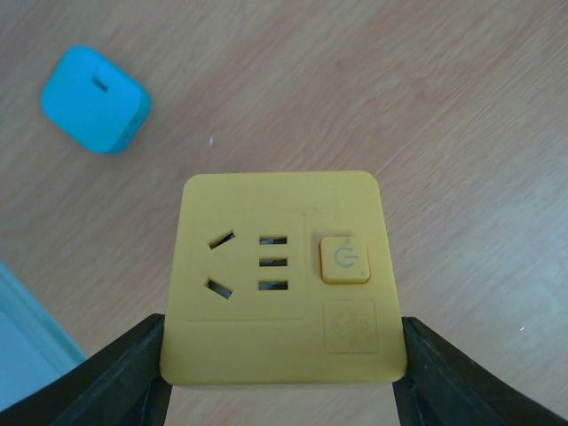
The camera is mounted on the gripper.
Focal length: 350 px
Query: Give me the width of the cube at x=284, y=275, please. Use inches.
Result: 2.3in wide.
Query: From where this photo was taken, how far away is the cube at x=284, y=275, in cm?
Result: That's 9.1cm.
